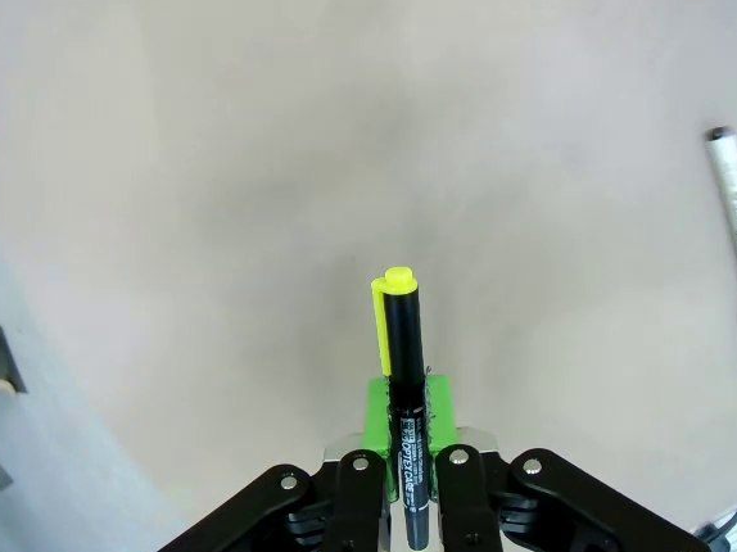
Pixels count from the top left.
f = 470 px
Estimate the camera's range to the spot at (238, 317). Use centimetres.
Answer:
20.5 centimetres.
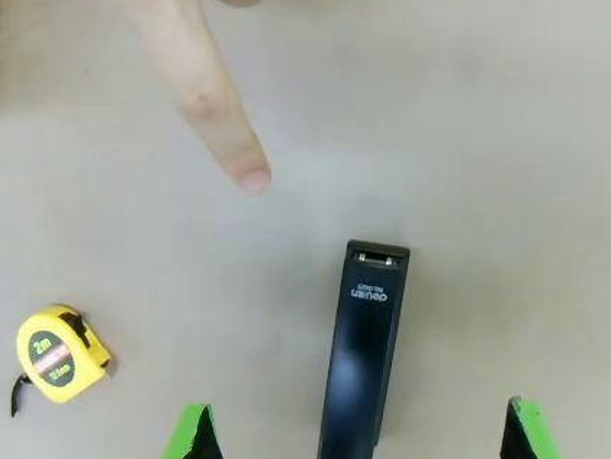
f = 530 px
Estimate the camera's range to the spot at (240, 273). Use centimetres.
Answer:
28.7 centimetres.
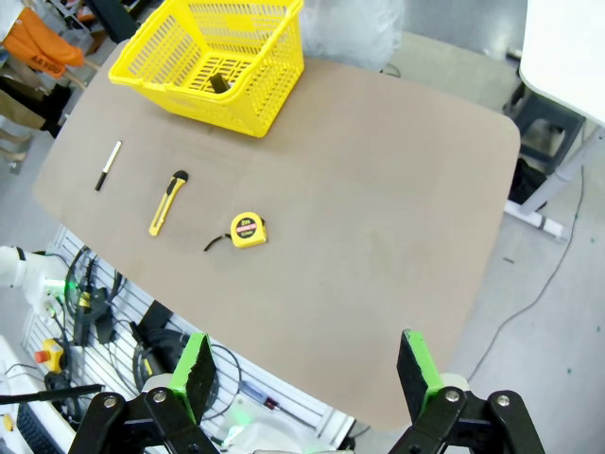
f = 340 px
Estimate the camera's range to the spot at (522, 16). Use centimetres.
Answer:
162.4 centimetres.
